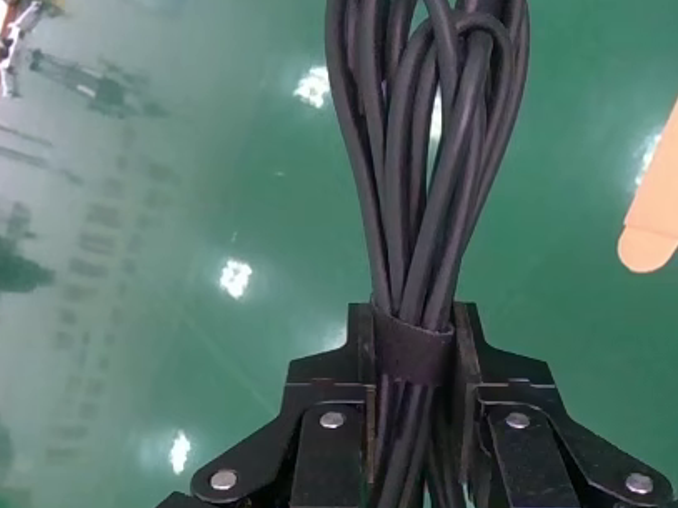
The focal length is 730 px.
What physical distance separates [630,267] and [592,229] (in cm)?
6.9

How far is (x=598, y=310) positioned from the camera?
0.612 metres

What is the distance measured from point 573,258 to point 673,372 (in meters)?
0.143

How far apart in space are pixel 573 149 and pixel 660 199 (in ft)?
0.439

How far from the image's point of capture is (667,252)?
55.8cm

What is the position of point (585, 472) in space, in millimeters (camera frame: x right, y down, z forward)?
(38, 34, 108)

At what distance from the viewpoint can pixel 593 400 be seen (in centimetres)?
59.3

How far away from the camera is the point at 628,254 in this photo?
0.587 meters

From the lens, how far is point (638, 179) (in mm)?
611

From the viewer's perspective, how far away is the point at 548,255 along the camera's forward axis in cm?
67.3

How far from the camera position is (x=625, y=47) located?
662 millimetres

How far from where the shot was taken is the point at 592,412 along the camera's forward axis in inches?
23.27

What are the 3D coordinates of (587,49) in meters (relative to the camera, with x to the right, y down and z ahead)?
(0.238, -0.195, 0.699)

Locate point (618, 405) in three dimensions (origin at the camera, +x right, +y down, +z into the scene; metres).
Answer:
(0.229, 0.124, 0.574)

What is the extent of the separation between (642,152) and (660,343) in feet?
0.553

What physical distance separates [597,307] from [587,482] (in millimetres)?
542

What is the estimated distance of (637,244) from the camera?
1.904 ft

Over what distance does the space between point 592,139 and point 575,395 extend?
0.236 m
